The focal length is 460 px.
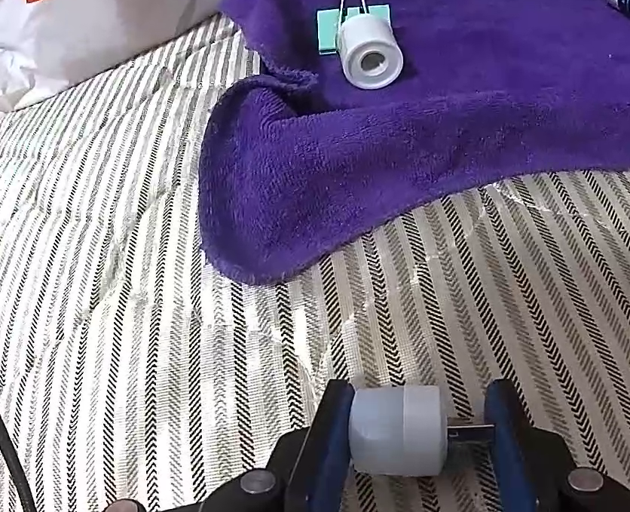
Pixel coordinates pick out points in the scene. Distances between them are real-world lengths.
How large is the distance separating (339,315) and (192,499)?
2.87 inches

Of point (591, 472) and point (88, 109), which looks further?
point (88, 109)

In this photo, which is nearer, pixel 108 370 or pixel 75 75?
pixel 108 370

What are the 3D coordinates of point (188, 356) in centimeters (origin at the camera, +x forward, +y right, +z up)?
(14.6, -4.3, -3.2)

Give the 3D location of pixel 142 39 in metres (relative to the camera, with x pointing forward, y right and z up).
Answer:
(0.299, -0.134, 0.156)

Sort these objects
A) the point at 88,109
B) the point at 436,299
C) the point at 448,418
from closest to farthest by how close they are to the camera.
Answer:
the point at 448,418 → the point at 436,299 → the point at 88,109

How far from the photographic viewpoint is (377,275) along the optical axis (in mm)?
152

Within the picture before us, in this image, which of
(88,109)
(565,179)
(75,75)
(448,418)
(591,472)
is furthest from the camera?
(75,75)

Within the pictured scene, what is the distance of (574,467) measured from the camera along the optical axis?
7.2cm

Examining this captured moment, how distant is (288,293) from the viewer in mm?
154

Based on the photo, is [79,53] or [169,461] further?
[79,53]

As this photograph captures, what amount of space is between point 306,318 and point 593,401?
0.092 meters

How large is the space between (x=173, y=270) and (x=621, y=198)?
17.7 cm

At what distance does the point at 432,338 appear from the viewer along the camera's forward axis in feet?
0.439

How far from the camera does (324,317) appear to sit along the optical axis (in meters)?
0.146

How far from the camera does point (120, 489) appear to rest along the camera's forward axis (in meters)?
0.121

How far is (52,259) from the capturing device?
19.0 centimetres

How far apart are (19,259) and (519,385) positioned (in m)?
0.222

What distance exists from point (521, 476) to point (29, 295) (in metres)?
0.200

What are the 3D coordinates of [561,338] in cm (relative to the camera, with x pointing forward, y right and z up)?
(12.4, 7.4, -2.5)

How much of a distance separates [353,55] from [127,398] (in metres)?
0.170

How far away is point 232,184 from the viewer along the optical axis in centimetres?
15.7

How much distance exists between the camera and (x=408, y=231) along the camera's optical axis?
0.527ft
